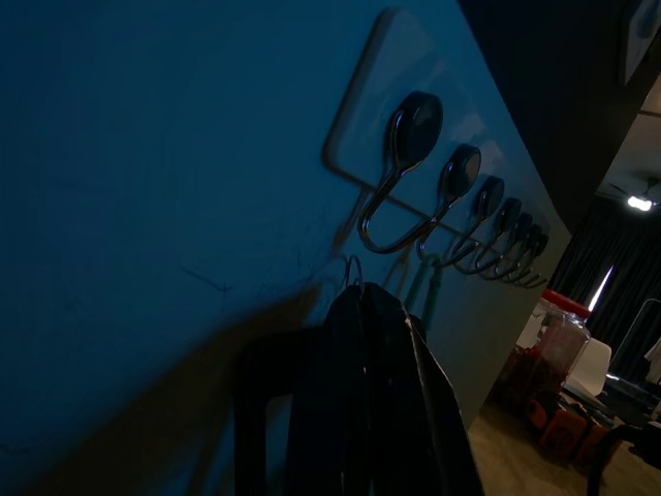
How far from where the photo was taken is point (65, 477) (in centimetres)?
8.0

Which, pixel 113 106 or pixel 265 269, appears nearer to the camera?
pixel 113 106

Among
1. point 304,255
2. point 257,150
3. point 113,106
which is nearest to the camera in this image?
point 113,106

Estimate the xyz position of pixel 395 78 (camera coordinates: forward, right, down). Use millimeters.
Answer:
(99, 16, -42)

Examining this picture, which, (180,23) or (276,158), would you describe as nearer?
(180,23)

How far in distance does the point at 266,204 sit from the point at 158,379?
4.4cm

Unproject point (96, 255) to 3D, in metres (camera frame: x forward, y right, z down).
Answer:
(0.069, -0.039, 0.001)

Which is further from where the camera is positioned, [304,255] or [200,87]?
[304,255]

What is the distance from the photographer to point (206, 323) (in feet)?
0.30

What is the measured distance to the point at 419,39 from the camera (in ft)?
0.33

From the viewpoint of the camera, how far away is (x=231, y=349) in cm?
10.2

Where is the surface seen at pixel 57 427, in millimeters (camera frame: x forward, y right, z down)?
(75, -50, 33)

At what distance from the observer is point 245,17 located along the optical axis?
7.0 centimetres

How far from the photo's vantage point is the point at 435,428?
6.8 centimetres

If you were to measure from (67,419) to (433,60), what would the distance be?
116 millimetres

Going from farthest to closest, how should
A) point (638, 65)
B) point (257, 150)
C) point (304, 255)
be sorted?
point (638, 65) > point (304, 255) > point (257, 150)

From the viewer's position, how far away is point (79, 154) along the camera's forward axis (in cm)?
6.2

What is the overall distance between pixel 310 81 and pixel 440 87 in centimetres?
4.8

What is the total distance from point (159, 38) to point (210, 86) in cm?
1.1

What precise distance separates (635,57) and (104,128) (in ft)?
1.27

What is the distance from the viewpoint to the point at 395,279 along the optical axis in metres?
0.14

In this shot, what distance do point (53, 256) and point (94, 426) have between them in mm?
38

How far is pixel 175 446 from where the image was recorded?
3.90 inches
